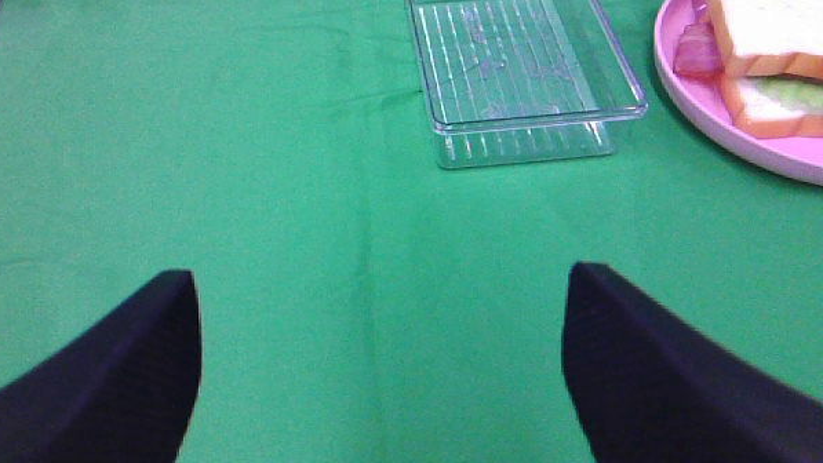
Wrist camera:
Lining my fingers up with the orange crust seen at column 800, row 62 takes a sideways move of 272mm to the right.
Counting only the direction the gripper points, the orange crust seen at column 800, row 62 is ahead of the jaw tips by 319mm.
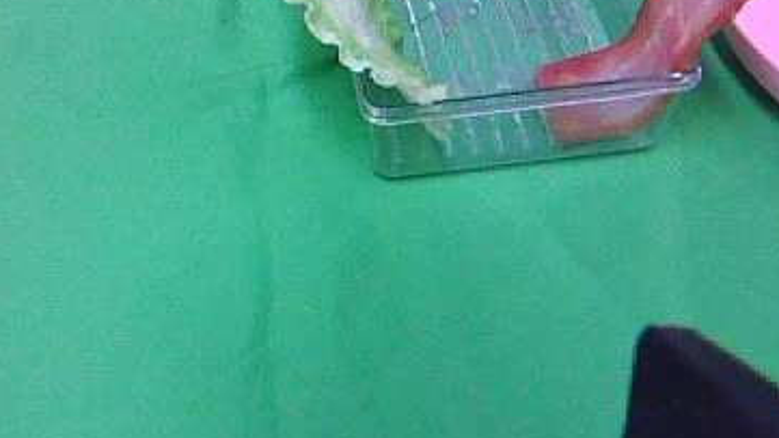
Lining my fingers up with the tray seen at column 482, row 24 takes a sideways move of 100mm to the right.
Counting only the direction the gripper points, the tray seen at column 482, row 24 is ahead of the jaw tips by 385mm.
